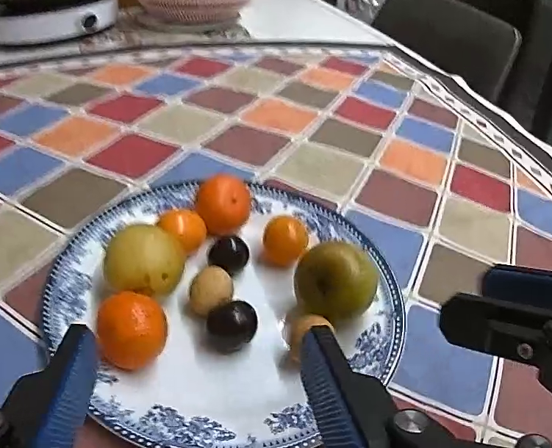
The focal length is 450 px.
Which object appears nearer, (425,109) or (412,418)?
(412,418)

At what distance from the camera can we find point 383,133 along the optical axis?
0.481 meters

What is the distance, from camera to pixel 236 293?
0.276 metres

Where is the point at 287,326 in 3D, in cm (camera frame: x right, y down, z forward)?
(0.7, 6.0, 26.2)

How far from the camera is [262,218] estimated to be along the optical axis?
1.083 ft

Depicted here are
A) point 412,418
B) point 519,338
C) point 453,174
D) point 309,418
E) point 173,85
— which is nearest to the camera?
point 412,418

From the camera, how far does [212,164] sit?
392 mm

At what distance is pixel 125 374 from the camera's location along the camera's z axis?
21.6cm

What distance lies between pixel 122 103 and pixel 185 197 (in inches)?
8.18

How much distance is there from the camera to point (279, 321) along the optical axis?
26.4 cm

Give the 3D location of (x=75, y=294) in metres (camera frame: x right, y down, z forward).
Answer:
(-0.118, 0.042, 0.247)

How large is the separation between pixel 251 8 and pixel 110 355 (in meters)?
0.864

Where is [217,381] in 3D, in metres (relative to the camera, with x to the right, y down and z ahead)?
(-0.029, 0.083, 0.226)

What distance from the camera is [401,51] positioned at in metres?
0.771

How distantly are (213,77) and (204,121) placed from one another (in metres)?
0.125

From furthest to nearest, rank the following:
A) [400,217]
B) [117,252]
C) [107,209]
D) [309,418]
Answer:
[400,217], [107,209], [117,252], [309,418]

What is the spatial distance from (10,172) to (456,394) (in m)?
0.389

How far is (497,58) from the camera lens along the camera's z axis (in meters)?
0.676

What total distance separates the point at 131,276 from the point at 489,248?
282mm

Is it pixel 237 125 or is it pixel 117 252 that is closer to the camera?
pixel 117 252

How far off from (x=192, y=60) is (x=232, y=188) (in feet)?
1.196

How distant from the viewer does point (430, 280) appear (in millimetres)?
311
